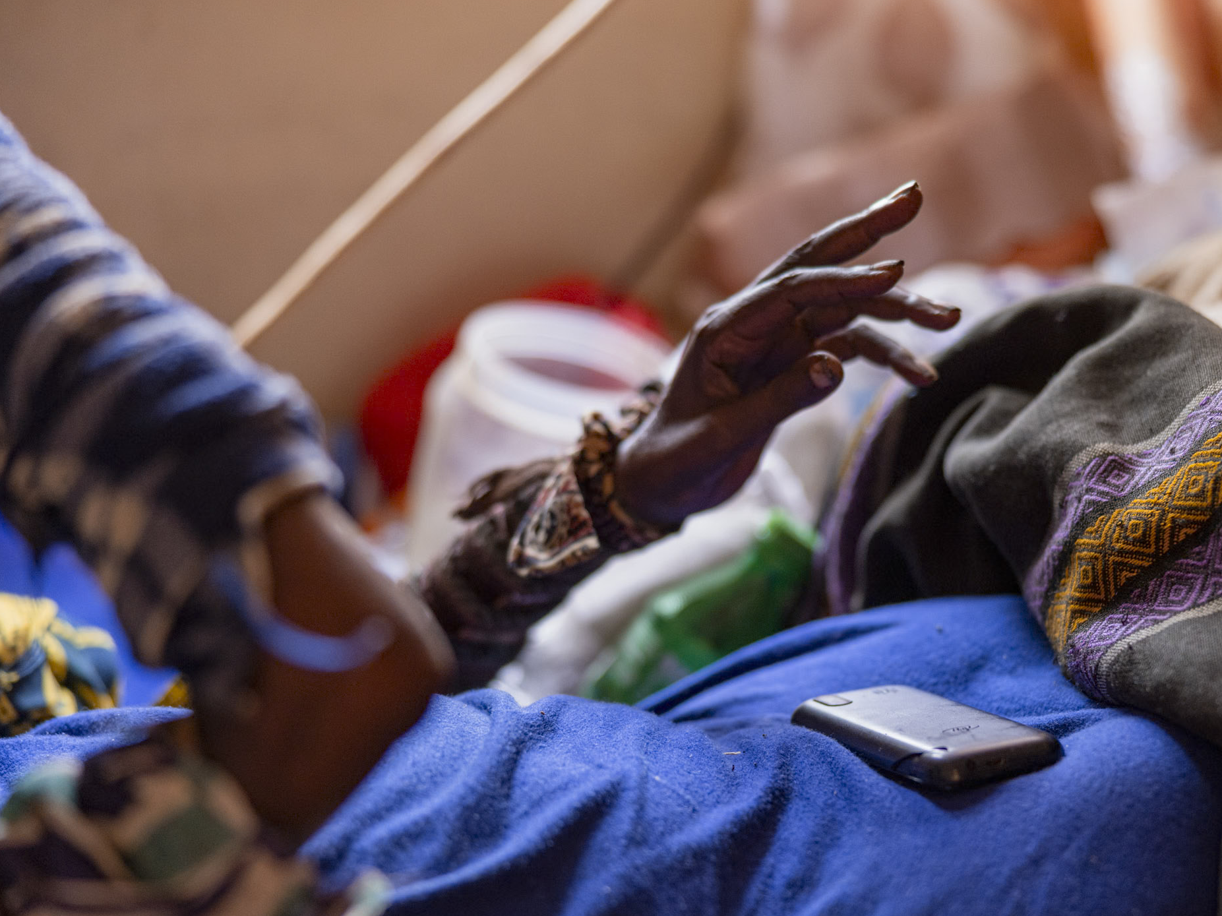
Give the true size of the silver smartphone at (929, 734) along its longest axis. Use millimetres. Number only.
110
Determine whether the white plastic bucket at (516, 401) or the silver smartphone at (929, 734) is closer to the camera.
silver smartphone
